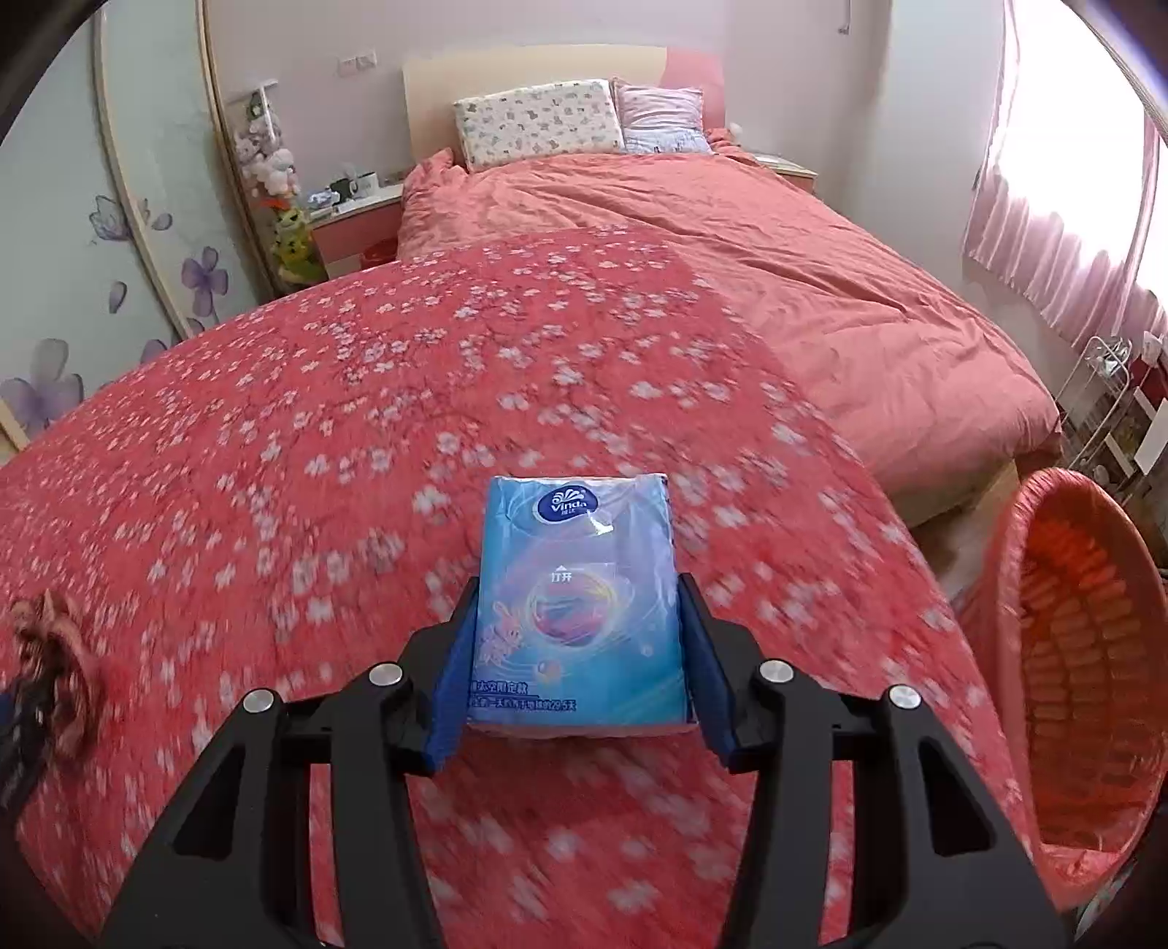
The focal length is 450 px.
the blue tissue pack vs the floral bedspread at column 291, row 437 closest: the blue tissue pack
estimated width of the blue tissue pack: 4.6 centimeters
